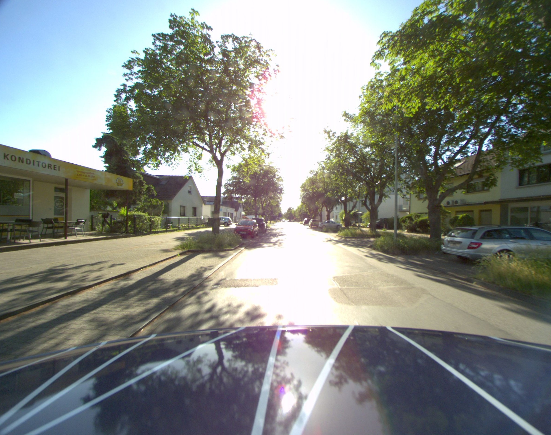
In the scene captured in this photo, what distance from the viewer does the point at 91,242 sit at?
1014cm

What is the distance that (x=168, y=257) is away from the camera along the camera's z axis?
26.6 ft

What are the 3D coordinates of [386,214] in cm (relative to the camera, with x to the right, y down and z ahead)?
(1973, -44, 3666)

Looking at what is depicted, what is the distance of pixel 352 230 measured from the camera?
18.8 m

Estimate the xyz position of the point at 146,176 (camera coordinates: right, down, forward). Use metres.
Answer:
(-14.22, -4.53, 23.82)

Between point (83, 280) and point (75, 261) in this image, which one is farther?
point (75, 261)

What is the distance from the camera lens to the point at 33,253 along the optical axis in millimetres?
7716

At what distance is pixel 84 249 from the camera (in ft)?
29.0

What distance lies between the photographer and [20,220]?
9236mm

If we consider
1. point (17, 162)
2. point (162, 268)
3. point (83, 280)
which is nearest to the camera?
point (83, 280)

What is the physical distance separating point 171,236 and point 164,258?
844cm

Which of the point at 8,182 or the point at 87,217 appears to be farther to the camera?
the point at 87,217

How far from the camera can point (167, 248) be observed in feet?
33.1

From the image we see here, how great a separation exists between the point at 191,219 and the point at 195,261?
2091cm

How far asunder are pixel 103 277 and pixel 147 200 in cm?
1727

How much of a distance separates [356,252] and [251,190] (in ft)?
67.6

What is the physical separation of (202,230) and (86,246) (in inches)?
480

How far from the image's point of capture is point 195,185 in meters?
28.1

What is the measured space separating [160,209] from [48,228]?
7.34 meters

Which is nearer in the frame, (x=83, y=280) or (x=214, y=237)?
(x=83, y=280)

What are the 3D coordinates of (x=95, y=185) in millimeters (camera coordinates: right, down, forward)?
(-8821, -1591, 10672)

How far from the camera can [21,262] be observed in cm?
645

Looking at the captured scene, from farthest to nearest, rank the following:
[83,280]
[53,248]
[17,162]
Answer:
[53,248], [17,162], [83,280]
